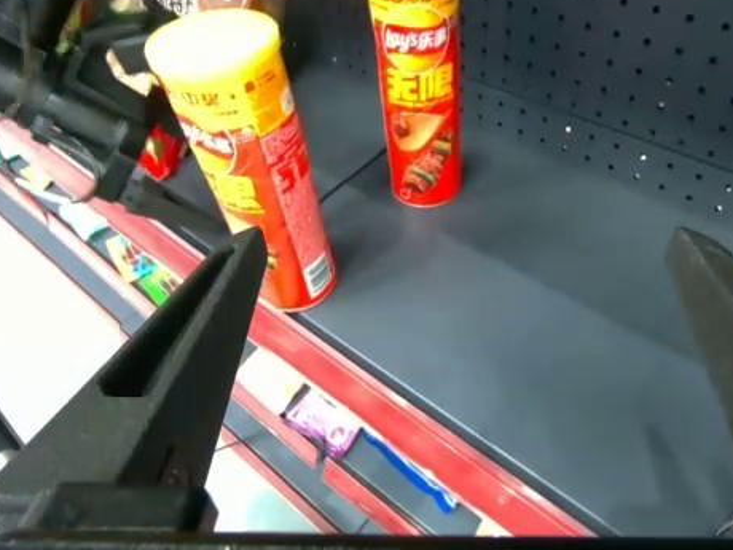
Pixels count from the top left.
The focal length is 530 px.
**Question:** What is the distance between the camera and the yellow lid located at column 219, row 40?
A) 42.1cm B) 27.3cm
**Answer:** B

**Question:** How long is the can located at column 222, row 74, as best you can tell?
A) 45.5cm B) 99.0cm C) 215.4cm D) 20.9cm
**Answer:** D

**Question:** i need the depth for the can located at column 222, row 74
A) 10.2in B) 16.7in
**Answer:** A

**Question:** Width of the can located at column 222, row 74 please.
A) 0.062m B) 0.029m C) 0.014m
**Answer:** A

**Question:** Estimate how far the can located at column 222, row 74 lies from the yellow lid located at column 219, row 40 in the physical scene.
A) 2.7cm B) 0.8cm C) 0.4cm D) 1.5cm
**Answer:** A

